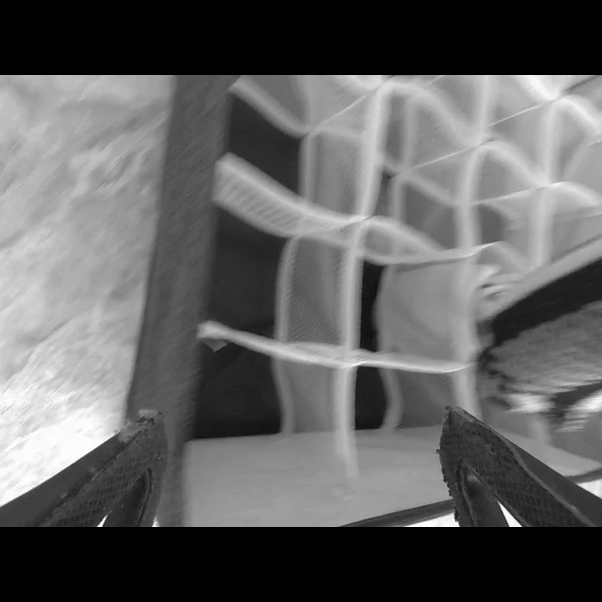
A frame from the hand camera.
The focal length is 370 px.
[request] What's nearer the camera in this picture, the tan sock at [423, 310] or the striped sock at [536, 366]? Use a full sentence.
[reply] Looking at the tan sock at [423, 310] and the striped sock at [536, 366], the camera sits closer to the striped sock.
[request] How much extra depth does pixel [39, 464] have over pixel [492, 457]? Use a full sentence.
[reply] The distance from the camera to pixel [39, 464] minus the distance to pixel [492, 457] comes out to 10.0 cm.
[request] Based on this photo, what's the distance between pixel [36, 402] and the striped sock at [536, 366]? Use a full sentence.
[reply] The actual distance between pixel [36, 402] and the striped sock at [536, 366] is close to 21.0 cm.
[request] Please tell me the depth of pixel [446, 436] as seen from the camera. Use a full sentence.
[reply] Seen from the camera, pixel [446, 436] lies at a depth of 9.4 cm.
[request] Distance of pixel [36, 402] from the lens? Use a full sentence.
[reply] Looking through the camera, pixel [36, 402] is about 17.0 cm away.
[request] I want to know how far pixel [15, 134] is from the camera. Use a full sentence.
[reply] Measured from the camera, pixel [15, 134] is 16.7 cm away.
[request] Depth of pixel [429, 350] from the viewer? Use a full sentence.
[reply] The distance between the lens and pixel [429, 350] is 23.4 cm.
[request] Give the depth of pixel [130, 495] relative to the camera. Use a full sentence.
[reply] The estimated depth of pixel [130, 495] from the camera is 8.1 cm.
